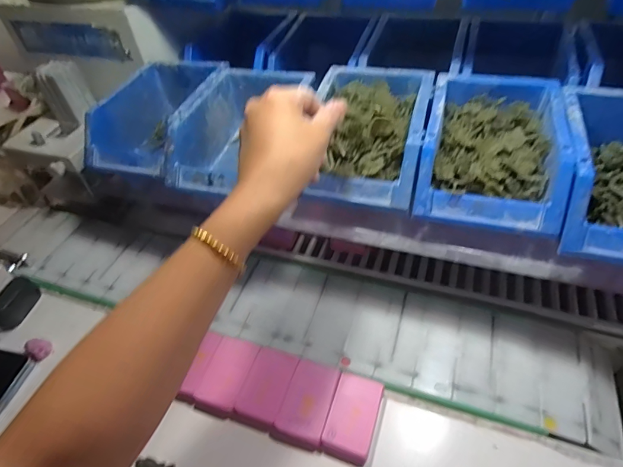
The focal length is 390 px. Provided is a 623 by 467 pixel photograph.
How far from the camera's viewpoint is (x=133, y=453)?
25.1 cm

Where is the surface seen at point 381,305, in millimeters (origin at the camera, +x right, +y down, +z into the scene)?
(81, 83, 455)

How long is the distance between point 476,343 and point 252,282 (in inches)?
10.38

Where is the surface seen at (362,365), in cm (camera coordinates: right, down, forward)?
(5.3, 13.6, 40.5)

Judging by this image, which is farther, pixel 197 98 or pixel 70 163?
pixel 70 163

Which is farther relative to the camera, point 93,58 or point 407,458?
point 93,58

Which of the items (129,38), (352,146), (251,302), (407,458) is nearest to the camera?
(407,458)

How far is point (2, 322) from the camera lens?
18.65 inches

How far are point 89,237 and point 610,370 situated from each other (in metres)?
0.664

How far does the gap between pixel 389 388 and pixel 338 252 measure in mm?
188

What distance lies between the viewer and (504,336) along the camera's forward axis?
0.415 meters

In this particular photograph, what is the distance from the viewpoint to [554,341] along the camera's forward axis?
0.409 meters

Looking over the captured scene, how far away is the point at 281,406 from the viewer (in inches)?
14.77

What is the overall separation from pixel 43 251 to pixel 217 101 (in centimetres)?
32.8

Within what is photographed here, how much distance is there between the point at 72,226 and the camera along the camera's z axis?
58.6 centimetres

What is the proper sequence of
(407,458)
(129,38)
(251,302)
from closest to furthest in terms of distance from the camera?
(407,458) → (251,302) → (129,38)

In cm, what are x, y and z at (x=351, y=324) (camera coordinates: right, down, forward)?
(4.5, 10.2, 44.1)

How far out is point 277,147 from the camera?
0.289 metres

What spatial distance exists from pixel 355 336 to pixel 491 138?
0.247m

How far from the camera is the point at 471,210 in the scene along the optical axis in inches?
13.94

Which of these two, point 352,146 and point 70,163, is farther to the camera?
point 70,163

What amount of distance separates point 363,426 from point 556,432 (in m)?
0.174

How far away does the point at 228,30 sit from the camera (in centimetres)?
63.6
